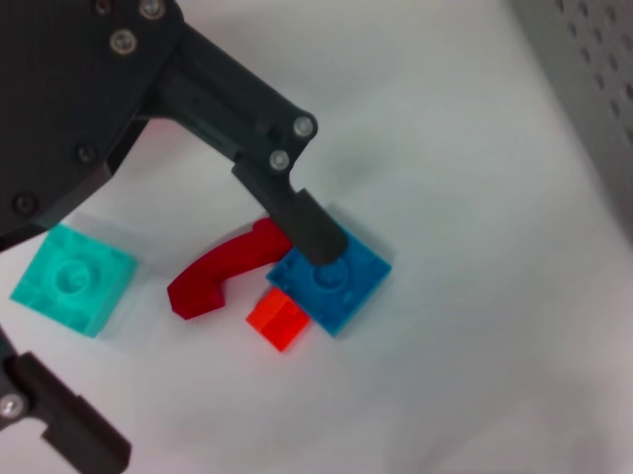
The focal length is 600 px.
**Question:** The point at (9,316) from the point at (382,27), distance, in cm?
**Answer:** 18.5 cm.

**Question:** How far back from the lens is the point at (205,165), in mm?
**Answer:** 237 mm.

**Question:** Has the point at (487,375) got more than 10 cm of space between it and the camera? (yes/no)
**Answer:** Yes.

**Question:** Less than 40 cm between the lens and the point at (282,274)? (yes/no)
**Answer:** Yes.

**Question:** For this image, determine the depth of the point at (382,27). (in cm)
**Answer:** 24.9 cm.

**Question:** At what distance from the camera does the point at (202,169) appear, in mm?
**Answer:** 236 mm.

